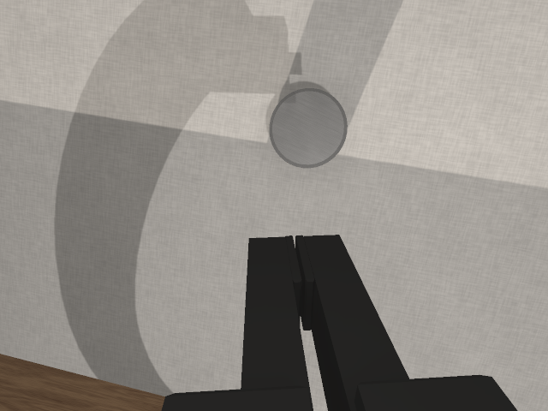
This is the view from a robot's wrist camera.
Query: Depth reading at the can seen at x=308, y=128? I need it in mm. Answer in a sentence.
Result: I'd estimate 301 millimetres.
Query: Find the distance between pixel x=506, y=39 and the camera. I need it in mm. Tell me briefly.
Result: Estimated at 296 millimetres.
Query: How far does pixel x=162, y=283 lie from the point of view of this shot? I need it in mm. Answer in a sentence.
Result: Pixel x=162, y=283 sits about 394 millimetres away.
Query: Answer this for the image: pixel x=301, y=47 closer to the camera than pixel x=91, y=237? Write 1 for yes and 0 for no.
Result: 1
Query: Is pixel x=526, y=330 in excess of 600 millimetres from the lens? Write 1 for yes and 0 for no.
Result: 0
